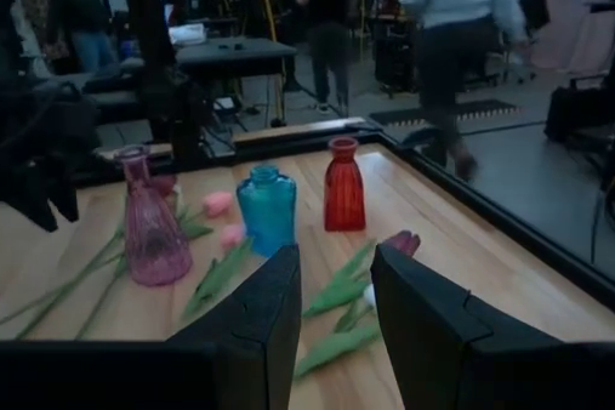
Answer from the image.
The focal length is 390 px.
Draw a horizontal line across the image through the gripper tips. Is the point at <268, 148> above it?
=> Yep
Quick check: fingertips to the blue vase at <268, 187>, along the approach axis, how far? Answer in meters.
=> 0.311 m
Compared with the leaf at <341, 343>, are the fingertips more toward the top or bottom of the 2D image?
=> Top
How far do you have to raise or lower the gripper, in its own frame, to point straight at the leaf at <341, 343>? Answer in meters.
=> Down 0.173 m
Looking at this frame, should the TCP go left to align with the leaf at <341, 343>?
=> Nope
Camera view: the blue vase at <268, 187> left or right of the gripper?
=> Left
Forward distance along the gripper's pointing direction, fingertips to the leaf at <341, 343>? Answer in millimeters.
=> 163 mm
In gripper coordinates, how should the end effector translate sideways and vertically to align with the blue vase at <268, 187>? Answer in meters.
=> Left 0.049 m; down 0.089 m
